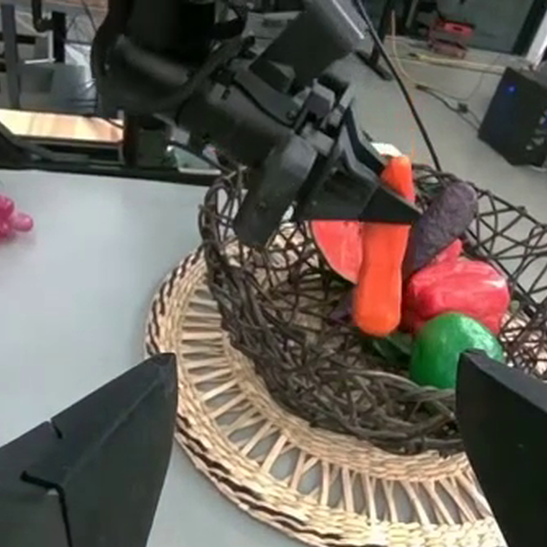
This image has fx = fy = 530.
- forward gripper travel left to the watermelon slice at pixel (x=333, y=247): 35.3cm
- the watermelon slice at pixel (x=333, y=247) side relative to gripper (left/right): right
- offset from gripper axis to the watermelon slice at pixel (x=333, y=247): 3.8cm right and 7.4cm down
